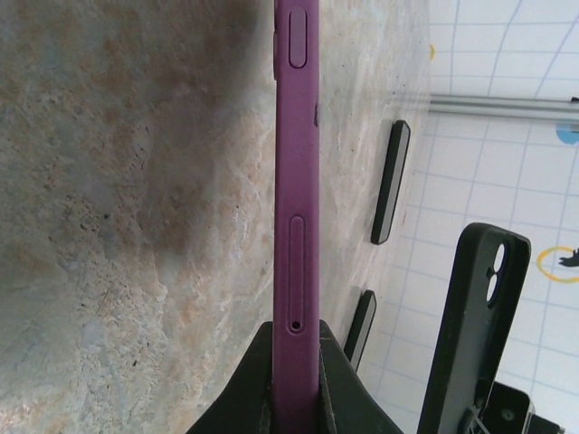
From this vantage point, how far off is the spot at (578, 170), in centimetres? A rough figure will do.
About 67 centimetres.
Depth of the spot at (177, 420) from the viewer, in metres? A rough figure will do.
Estimated at 0.14 metres.
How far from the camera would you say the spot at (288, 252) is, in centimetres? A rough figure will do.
Its depth is about 7 centimetres.
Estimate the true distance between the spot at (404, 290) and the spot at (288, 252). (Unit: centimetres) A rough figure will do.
Around 74 centimetres.
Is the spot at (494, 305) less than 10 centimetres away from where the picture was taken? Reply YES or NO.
NO
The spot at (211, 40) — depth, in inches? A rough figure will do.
4 inches, roughly.
